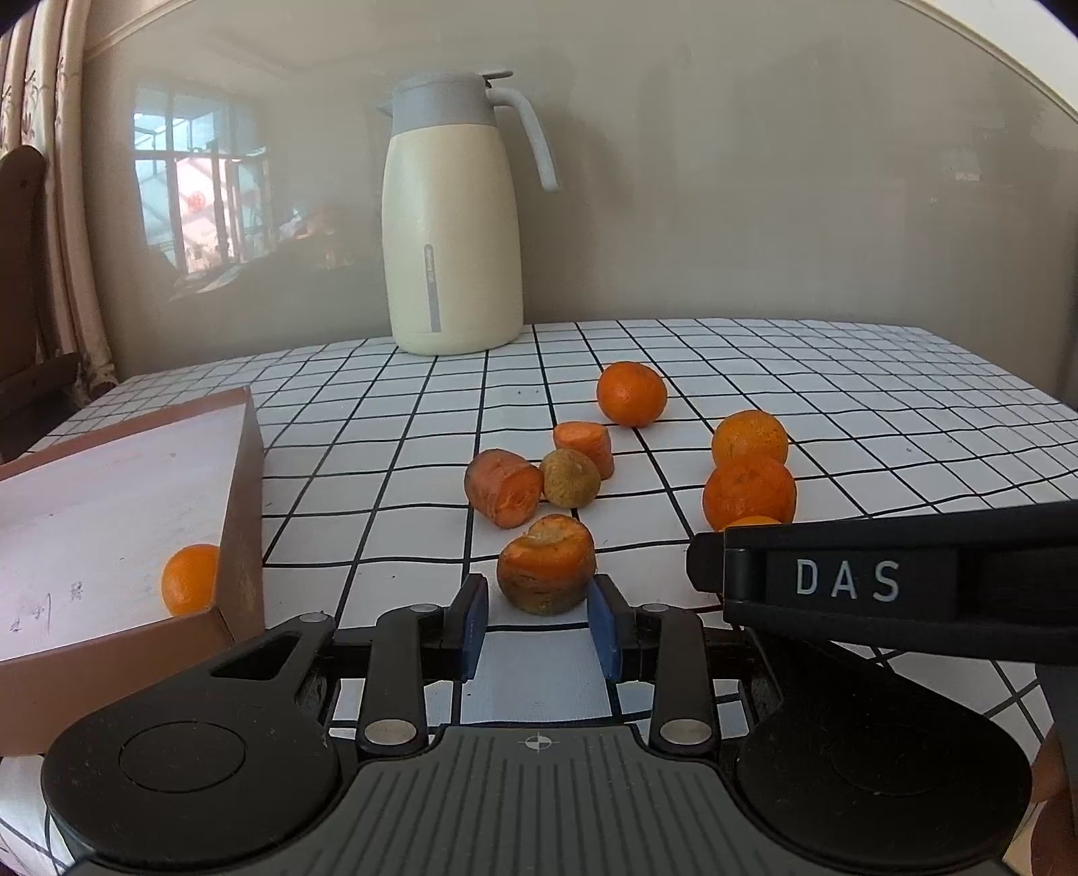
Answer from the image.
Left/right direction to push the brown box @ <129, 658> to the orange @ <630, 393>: right.
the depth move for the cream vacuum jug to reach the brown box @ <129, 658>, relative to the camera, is closer
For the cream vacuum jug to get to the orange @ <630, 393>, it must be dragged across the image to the right.
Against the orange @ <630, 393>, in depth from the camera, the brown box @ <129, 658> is closer.
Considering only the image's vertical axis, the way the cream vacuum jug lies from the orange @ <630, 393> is up.
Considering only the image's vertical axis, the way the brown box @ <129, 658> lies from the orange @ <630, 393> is down.
